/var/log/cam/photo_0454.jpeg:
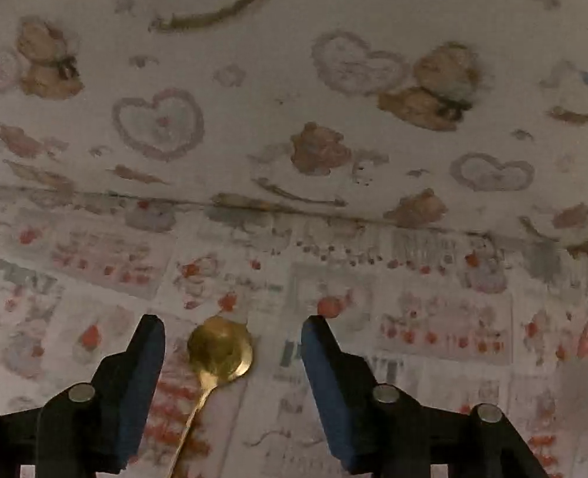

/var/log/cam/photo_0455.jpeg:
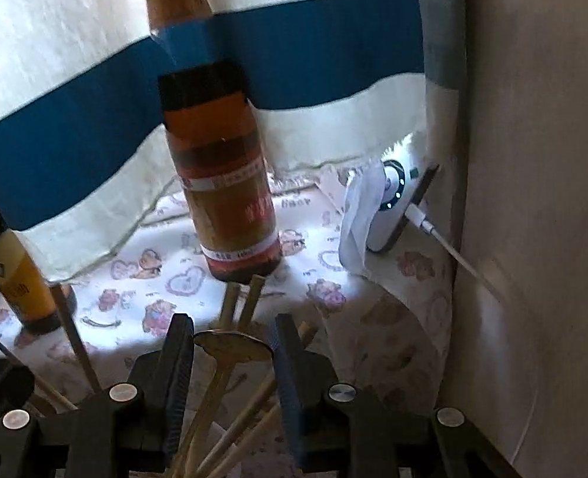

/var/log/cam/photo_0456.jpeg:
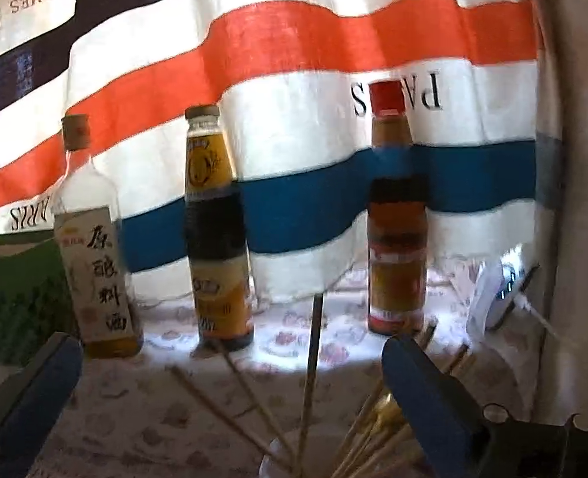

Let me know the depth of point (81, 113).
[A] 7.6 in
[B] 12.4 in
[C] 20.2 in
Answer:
B
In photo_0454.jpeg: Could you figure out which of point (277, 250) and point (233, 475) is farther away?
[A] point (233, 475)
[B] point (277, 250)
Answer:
B
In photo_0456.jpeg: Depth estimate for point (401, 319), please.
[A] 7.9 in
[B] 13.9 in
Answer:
B
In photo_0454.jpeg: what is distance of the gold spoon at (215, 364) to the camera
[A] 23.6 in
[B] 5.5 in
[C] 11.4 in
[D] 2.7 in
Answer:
B
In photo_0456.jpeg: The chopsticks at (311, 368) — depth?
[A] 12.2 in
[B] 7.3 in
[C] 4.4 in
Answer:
A
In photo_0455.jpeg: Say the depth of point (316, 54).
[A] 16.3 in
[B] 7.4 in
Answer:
B
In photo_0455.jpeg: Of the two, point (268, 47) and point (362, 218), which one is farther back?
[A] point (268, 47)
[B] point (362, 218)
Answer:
B
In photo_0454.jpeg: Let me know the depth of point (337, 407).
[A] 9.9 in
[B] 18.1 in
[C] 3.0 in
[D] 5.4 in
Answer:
C
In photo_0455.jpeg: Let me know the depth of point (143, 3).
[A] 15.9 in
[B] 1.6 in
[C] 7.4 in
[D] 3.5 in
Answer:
C
